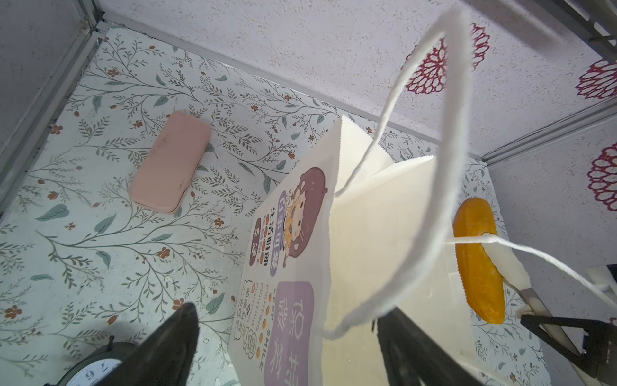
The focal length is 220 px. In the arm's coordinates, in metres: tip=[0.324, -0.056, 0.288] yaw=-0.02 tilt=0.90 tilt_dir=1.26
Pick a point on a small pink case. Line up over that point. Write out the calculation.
Small pink case: at (161, 181)
Where the gripper would land: (227, 293)
Gap right in the picture ≈ -0.115 m
Gap up in the picture ≈ 0.151 m
Picture right, in the arm's axes = (cos(yaw), sin(yaw)) = (cos(-0.02), sin(-0.02)) = (1.000, -0.020)
Picture up, in the arm's axes = (-sin(yaw), cos(yaw)) = (0.020, 1.000)
Move = gap right * picture right + gap up * picture up = -0.115 * (1.000, -0.020) + 0.151 * (0.020, 1.000) = (-0.112, 0.153) m
New position = tip + move = (0.324, -0.056) + (-0.112, 0.153) = (0.212, 0.097) m
Length of the move = sqrt((-0.112)^2 + 0.153^2) = 0.190 m
Lined up to begin with (within 0.02 m)? 0.190 >= 0.02, so no
